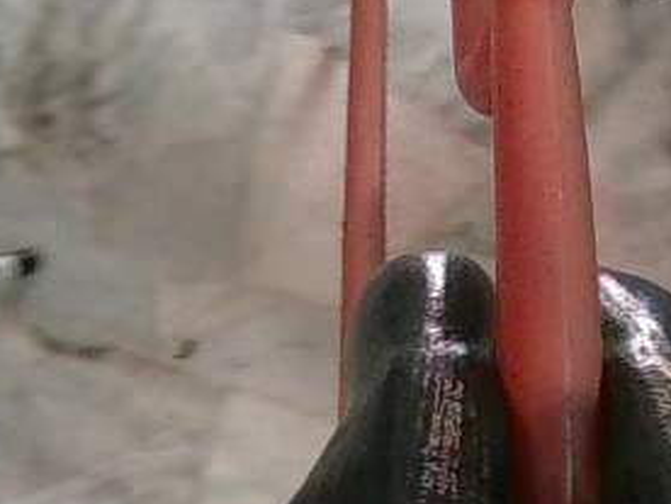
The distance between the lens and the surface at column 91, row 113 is 1.128 m.
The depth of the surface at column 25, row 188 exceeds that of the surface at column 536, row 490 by 0.994 m.
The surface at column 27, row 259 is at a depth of 0.989 m.
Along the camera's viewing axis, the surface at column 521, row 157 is 0.079 m out.
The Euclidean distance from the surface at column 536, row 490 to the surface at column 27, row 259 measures 0.971 m.
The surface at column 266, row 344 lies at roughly 0.954 m from the camera.
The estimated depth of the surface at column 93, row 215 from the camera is 1.040 m.
